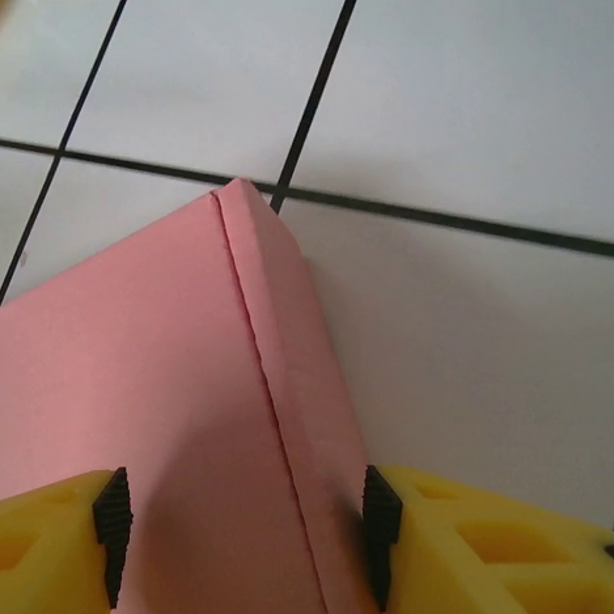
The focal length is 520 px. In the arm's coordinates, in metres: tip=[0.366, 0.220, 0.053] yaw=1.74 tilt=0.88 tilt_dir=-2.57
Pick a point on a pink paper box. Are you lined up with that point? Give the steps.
Pink paper box: at (172, 359)
Spot straight below the gripper: (245, 496)
Error right in the picture ≈ -0.013 m
Error up in the picture ≈ 0.026 m
Picture right, in the arm's axes = (cos(yaw), sin(yaw)) = (cos(1.74), sin(1.74)) = (-0.168, 0.986)
Picture up, in the arm's axes = (-sin(yaw), cos(yaw)) = (-0.986, -0.168)
Move = error right · picture right + error up · picture up = -0.013 · (-0.168, 0.986) + 0.026 · (-0.986, -0.168) = (-0.023, -0.017) m
New position = tip + move = (0.366, 0.220) + (-0.023, -0.017) = (0.343, 0.203) m
Distance to move = √((-0.023)² + (-0.017)²) = 0.029 m
Lined up (within 0.02 m)? 0.029 ≥ 0.02, so no
